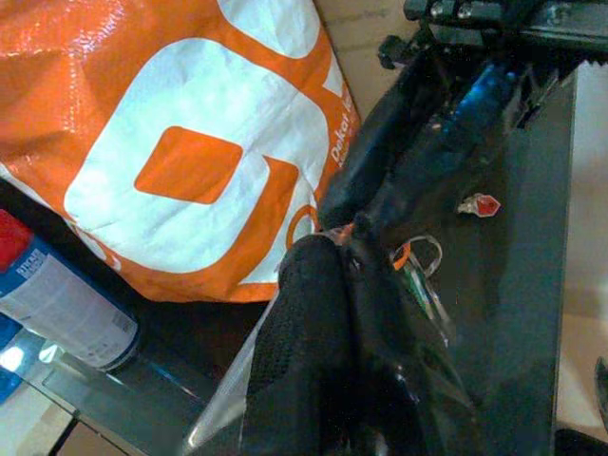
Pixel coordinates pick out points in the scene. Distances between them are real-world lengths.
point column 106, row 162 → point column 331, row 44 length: 27.8 cm
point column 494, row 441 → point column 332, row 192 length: 21.9 cm
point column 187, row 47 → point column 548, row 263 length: 31.2 cm
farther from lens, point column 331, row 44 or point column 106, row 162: point column 331, row 44
